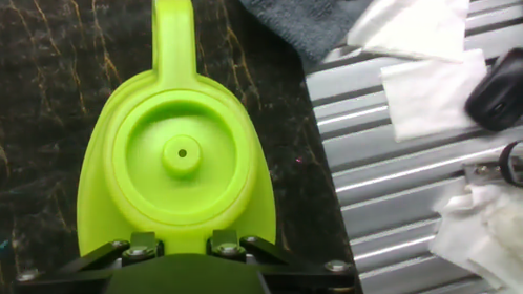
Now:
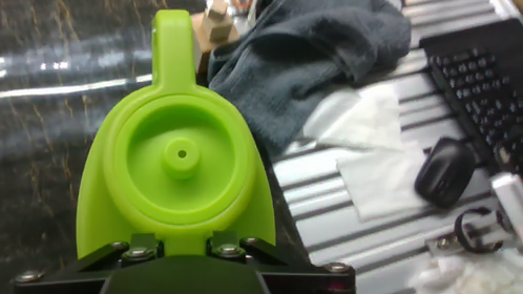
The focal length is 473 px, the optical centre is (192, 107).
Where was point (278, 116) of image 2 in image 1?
[320, 21]
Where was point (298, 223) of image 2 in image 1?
[326, 141]
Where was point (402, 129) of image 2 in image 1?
[467, 34]
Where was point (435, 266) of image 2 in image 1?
[468, 192]
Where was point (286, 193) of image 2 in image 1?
[316, 109]
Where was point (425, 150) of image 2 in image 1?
[489, 61]
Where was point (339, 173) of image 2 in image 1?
[382, 87]
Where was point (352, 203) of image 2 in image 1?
[390, 121]
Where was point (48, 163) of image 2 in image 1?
[55, 68]
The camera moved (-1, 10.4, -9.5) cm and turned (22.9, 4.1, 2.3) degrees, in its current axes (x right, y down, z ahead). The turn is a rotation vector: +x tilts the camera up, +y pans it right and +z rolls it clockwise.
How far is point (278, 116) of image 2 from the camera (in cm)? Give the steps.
Same point in image 1: (320, 21)
Lens distortion: small
With the camera's turn undone = (320, 21) rotated by (-22.9, -4.1, -2.3) degrees = (285, 208)
Shift in y = 208 - 116 = 92 px
Pixels from centre = 208 - 107 = 101 px
Depth = (focal length × move down - pixels from centre × move ahead) / shift = (473 × 10.4 - 101 × (-9.5)) / 92 = (4919.2 - (-959.5)) / 92 = 5878.7 / 92 = 63.9 cm
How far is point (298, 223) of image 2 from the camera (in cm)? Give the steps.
Same point in image 1: (326, 141)
Lens distortion: small
With the camera's turn undone = (326, 141) rotated by (-22.9, -4.1, -2.3) degrees = (308, 340)
Shift in y = 340 - 223 = 117 px
Pixels from centre = 340 - 107 = 233 px
Depth = (focal length × move down - pixels from centre × move ahead) / shift = (473 × 10.4 - 233 × (-9.5)) / 117 = (4919.2 - (-2213.5)) / 117 = 7132.7 / 117 = 61.0 cm
